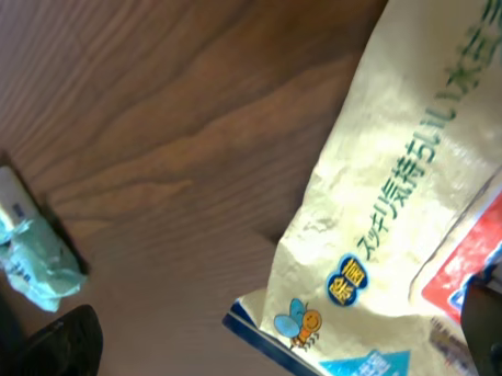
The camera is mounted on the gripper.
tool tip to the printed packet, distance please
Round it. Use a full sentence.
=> The separation between the fingertips and the printed packet measures 7 cm.
